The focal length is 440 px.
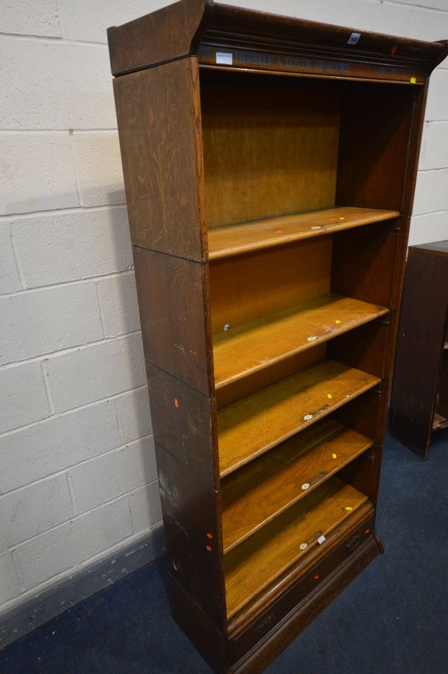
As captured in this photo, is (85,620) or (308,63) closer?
(308,63)

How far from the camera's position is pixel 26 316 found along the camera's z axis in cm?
130

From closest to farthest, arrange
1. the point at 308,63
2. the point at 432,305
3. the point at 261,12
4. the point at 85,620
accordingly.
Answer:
the point at 261,12 < the point at 308,63 < the point at 85,620 < the point at 432,305

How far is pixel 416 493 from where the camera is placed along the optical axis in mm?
2158

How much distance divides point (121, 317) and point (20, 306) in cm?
32

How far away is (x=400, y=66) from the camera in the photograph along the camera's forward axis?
1174 mm

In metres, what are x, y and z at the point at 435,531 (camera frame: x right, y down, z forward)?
(0.93, 0.86, 1.95)

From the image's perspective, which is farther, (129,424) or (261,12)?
(129,424)

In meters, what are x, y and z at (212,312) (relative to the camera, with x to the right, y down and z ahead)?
(-0.04, -0.08, 1.39)

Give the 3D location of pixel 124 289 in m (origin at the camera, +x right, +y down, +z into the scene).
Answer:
(-0.33, -0.16, 1.45)

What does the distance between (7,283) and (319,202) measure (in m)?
1.06

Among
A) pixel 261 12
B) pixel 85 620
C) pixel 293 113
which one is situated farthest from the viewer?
pixel 85 620

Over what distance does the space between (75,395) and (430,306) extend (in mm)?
1668

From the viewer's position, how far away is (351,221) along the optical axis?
128 centimetres

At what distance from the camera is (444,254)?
2.01 metres

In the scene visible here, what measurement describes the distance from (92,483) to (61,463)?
16 cm

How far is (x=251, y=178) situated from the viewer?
1.36 meters

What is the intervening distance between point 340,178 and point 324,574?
1473 millimetres

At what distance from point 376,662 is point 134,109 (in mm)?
1834

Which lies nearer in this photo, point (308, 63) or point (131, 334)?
point (308, 63)

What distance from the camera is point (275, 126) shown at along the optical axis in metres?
1.36

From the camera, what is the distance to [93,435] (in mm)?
1558

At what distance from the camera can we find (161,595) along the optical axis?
68.6 inches
